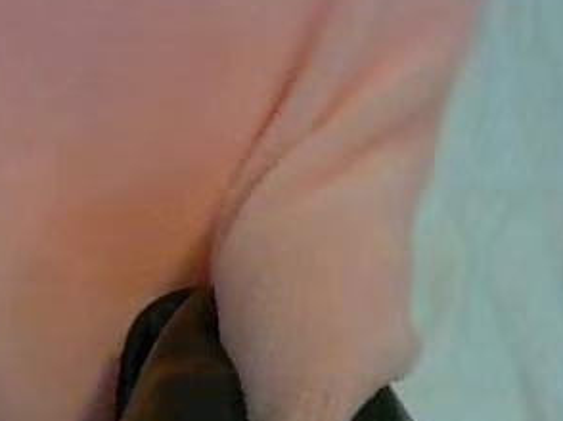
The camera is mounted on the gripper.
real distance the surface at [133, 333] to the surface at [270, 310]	1.4 centimeters
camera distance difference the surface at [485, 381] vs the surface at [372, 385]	24.4 centimeters
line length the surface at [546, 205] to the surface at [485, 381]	12.4 centimeters
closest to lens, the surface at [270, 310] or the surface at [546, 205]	The surface at [270, 310]
